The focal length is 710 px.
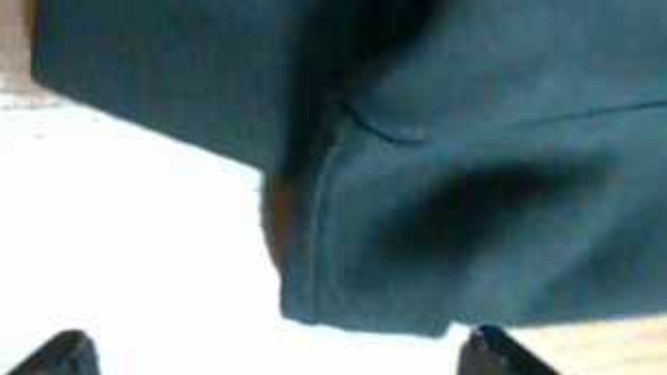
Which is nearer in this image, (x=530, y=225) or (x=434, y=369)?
(x=530, y=225)

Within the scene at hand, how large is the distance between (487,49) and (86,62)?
83mm

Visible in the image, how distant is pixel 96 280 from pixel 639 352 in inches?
6.04

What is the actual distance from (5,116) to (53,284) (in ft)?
0.135

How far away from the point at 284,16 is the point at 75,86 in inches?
1.81

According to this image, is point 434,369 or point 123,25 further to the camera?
point 434,369

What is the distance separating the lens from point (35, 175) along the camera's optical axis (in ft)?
0.488

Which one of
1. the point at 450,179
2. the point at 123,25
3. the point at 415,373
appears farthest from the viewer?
the point at 415,373

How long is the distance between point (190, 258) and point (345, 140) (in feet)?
0.154

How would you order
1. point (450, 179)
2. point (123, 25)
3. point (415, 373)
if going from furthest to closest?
point (415, 373), point (450, 179), point (123, 25)

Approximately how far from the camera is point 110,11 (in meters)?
0.138

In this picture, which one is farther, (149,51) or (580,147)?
(580,147)

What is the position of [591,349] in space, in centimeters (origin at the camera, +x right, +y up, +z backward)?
(7.2, -4.5, -21.0)

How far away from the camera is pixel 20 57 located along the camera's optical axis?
0.138 m

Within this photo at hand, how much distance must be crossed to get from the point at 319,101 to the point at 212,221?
38 millimetres

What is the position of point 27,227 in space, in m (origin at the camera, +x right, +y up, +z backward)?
(-0.068, -0.009, -0.153)

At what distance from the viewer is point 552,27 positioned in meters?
0.149

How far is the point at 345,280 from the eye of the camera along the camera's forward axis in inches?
6.56

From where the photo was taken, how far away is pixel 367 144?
0.499ft

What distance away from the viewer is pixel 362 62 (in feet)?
0.490

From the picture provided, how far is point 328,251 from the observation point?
0.538 feet

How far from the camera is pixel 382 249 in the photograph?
165mm

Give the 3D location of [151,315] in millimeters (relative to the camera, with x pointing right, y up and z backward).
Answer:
(-44, -30, -169)
